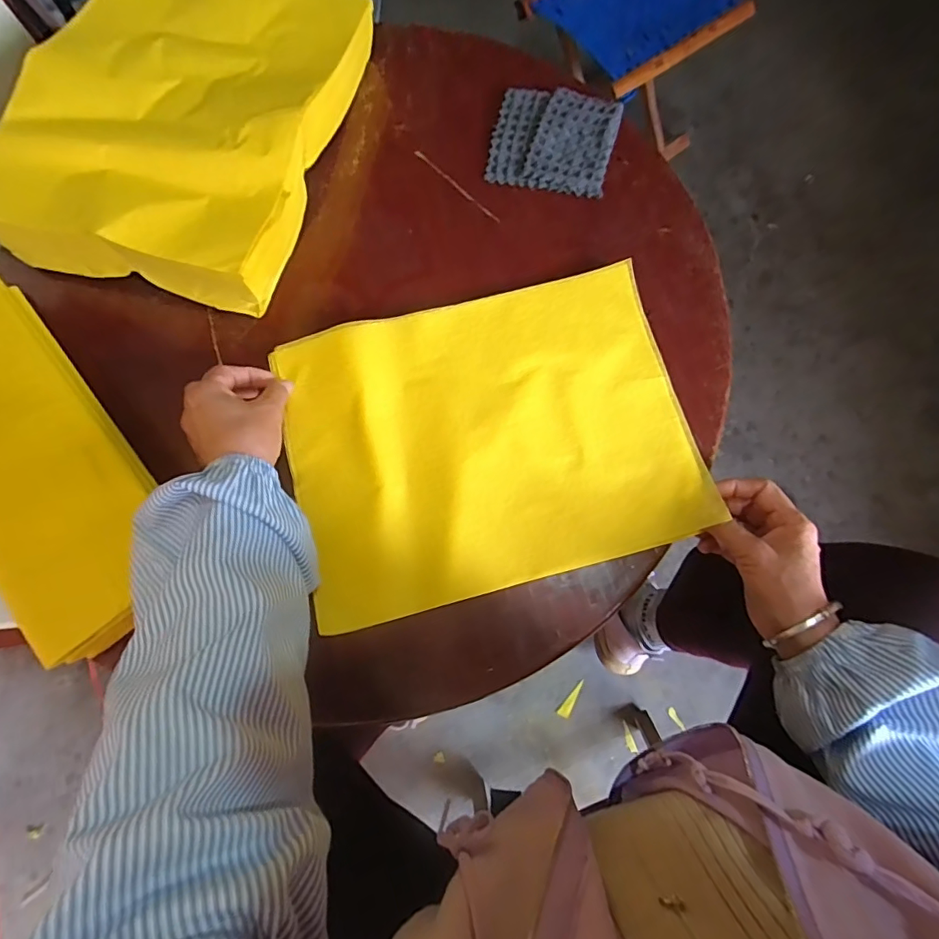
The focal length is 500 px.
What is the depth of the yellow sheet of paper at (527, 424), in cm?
45.1
